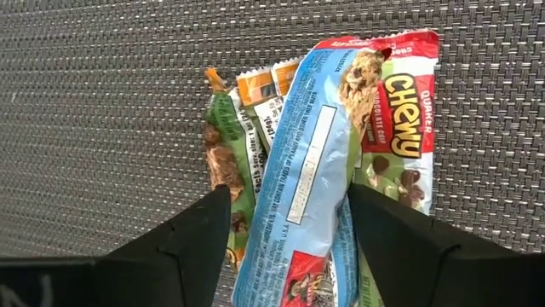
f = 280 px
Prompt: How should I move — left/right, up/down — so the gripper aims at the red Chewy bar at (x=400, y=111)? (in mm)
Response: right 41 millimetres / up 32 millimetres

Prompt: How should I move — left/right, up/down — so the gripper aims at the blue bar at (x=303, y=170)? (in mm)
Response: right 1 millimetre / up 13 millimetres

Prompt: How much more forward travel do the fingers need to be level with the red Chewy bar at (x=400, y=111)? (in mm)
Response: 12 millimetres

